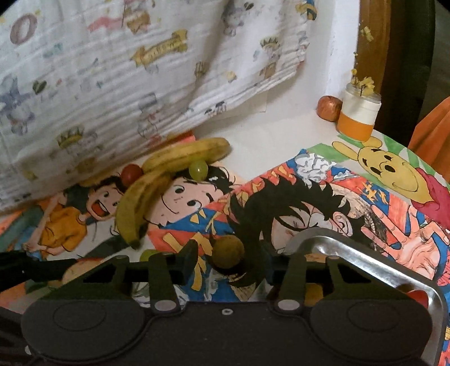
- If this photo were converted to a disparity image with closer points shown lighter, which would be lighter, the green fruit @ (199,167) or the brown fruit @ (328,105)?
- The green fruit
- Seen by the camera, which item is not farther left, the orange-and-white cup or the green fruit @ (199,167)?
- The orange-and-white cup
- In a re-render with exponential distance fog, which would show stronger contrast, the brown fruit @ (328,105) or the green fruit @ (199,167)?
- The green fruit
- Suppose someone mistakenly exchanged the positions of the orange-and-white cup and the green fruit @ (199,167). Would the orange-and-white cup end up on the right or left of the green fruit @ (199,167) from this camera's view?
- Left
